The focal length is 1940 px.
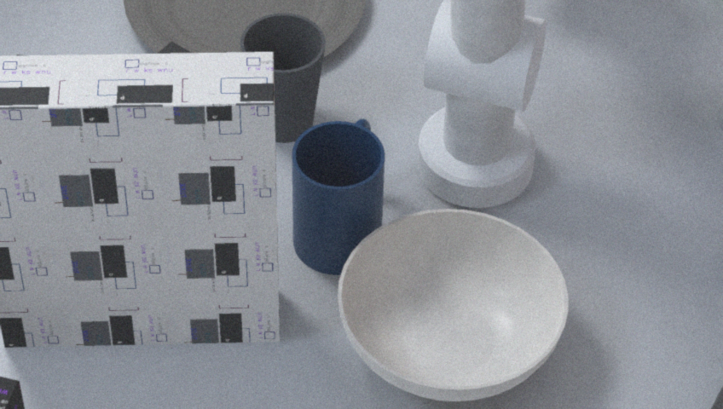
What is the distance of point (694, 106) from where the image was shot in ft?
5.87

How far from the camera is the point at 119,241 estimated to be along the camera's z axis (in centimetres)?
149.8

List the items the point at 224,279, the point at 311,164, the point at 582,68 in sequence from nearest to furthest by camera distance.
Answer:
the point at 224,279
the point at 311,164
the point at 582,68

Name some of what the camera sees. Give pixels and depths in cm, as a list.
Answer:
- box [138, 199]: 146.3 cm
- cup [290, 54]: 174.3 cm

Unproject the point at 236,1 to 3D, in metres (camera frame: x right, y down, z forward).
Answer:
(-0.120, -0.195, 1.867)

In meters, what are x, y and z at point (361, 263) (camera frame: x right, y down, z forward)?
(0.000, 0.049, 1.600)

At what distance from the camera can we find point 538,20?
1610 mm

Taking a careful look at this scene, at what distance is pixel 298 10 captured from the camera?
1.86 m

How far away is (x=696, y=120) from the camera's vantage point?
70.02 inches

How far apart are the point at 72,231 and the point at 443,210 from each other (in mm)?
318

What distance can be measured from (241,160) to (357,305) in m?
0.21

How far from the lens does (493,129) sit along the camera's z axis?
1658mm

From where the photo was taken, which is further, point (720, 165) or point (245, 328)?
point (720, 165)

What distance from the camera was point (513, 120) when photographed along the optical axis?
5.518ft

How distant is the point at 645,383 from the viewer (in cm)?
158.2

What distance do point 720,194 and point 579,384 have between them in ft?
0.82

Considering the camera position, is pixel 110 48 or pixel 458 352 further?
pixel 110 48

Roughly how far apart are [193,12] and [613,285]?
49.6 cm
